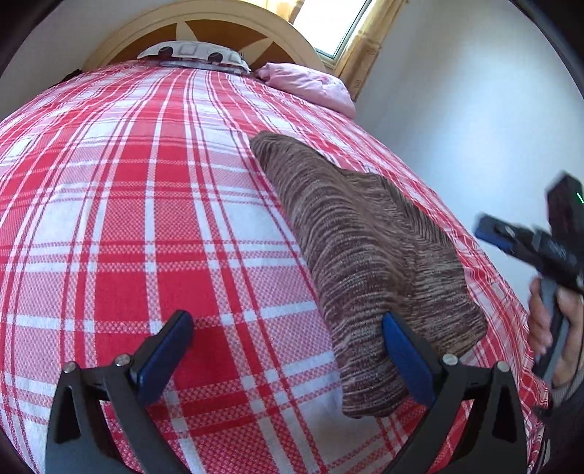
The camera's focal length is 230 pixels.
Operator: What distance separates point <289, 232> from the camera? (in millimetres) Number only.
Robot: 189
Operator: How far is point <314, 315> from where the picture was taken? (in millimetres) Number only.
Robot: 143
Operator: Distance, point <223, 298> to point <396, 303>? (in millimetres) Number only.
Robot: 102
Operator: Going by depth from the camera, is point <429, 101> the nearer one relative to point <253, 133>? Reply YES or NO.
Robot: NO
